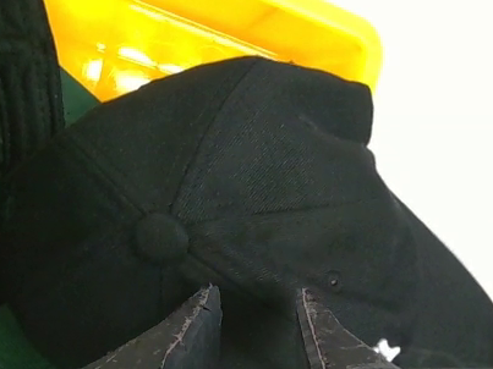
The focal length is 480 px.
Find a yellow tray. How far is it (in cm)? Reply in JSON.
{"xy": [137, 15], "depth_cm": 25.6}
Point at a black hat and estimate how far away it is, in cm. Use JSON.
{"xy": [226, 175], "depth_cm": 16.3}
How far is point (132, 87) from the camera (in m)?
0.264
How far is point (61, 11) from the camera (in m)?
0.243
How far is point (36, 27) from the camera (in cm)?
22.9
